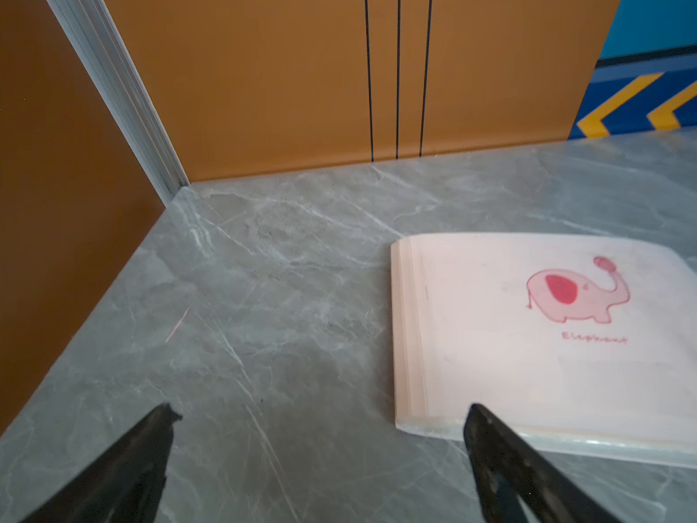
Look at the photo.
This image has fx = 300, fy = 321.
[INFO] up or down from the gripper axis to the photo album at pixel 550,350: down
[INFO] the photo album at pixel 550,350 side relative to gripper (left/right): right
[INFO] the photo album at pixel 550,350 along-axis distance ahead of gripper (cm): 8.0
